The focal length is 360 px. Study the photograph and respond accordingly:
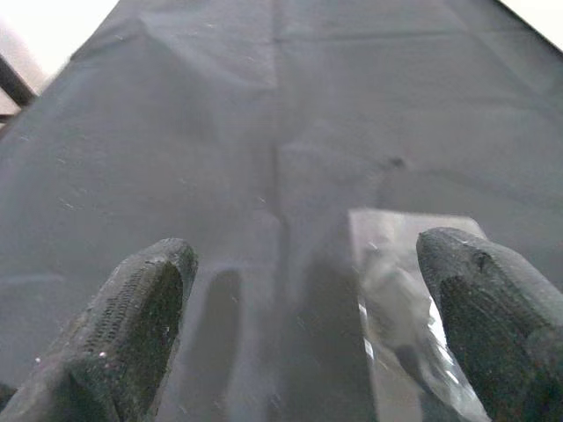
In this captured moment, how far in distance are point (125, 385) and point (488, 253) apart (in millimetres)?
72

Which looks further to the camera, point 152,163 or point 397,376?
point 152,163

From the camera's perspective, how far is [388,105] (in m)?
0.21

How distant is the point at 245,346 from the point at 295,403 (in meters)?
0.03

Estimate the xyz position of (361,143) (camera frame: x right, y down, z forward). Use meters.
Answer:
(0.039, -0.034, 0.186)

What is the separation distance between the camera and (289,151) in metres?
0.18

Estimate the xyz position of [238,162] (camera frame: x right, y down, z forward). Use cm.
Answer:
(-2.4, -2.4, 18.2)

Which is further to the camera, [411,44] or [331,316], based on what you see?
[411,44]

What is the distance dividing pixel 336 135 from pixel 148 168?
0.325ft

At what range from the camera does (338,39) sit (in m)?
0.26

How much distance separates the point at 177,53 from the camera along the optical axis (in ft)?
0.81

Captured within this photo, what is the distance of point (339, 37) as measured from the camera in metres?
0.27

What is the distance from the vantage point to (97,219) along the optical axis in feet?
0.53

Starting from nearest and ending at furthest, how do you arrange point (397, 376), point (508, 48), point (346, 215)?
1. point (397, 376)
2. point (346, 215)
3. point (508, 48)

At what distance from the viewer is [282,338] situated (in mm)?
125

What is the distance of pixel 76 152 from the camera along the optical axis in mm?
190

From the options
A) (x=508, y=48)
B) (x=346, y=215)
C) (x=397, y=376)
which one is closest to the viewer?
(x=397, y=376)

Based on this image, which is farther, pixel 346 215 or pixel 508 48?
pixel 508 48

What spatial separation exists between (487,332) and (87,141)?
0.667 feet

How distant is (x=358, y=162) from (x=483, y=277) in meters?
0.11

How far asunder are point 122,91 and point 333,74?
0.446 ft

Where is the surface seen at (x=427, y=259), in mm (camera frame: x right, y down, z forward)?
(37, 13, 93)

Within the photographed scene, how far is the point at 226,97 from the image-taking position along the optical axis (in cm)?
21.5
